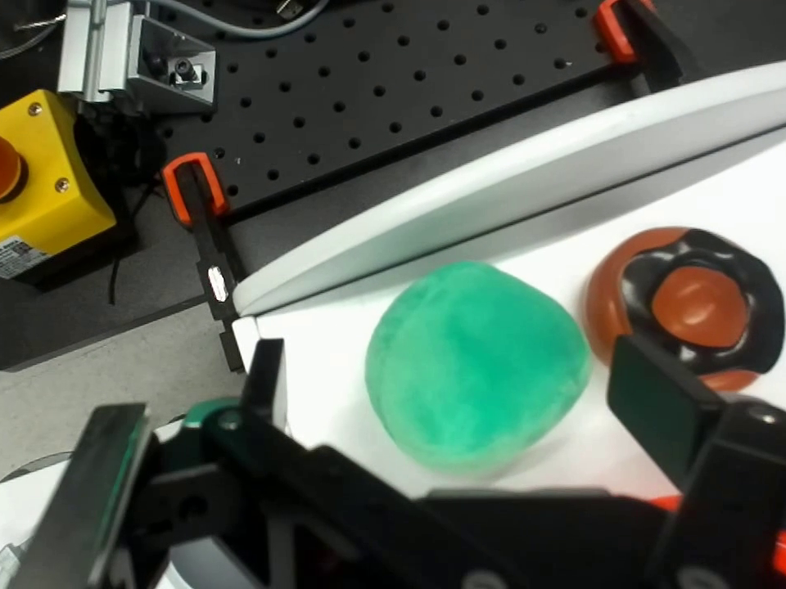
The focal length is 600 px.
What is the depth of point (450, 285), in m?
0.179
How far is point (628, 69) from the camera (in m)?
0.349
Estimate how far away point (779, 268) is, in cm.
22.1
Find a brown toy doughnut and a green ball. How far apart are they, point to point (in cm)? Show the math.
Brown toy doughnut: at (699, 303), depth ≈ 19.5 cm
Green ball: at (474, 369), depth ≈ 16.4 cm
Gap across the image ≈ 8.2 cm
Depth gap = 19.5 - 16.4 = 3.1 cm
Straight-line distance = √(gap across the image² + depth gap²) = √(8.2² + 3.1²) = 8.8 cm
